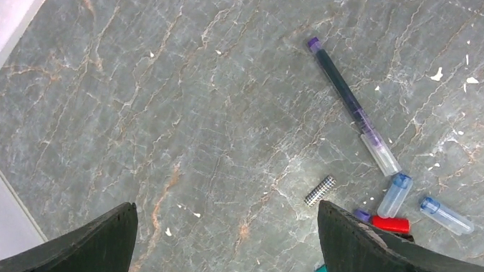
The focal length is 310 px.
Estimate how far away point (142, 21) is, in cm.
33.7
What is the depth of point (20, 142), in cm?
43.2
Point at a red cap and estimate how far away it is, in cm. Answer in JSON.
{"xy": [393, 223], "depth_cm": 28.0}
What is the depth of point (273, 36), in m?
0.294
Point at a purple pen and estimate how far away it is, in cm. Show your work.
Position in the image: (389, 164)
Edge pixels: (309, 41), (394, 173)
Apparent span = √((394 − 309)² + (173 − 41)²) = 157 px
Actual span ≈ 14.0 cm
Distance = focal length × actual span / apparent span = 310 × 14.0 / 157 = 27.6 cm
